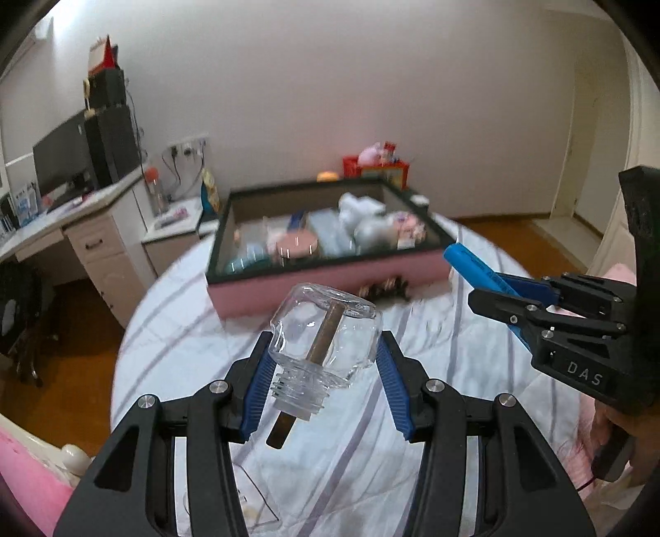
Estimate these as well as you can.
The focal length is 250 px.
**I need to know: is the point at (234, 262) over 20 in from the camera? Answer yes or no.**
no

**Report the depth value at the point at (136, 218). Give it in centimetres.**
93.3 cm

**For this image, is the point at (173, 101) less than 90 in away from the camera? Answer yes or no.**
yes

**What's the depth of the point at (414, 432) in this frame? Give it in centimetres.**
6.2 cm

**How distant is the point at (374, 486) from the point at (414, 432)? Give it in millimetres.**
122 mm

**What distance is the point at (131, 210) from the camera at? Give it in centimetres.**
88.8 cm

